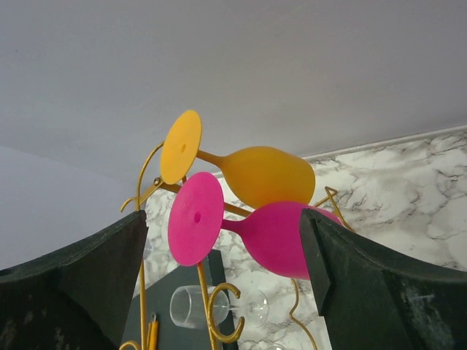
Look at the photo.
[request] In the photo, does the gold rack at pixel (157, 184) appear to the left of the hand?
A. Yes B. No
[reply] A
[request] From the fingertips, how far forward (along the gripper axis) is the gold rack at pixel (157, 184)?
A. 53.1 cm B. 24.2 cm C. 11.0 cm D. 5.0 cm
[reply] C
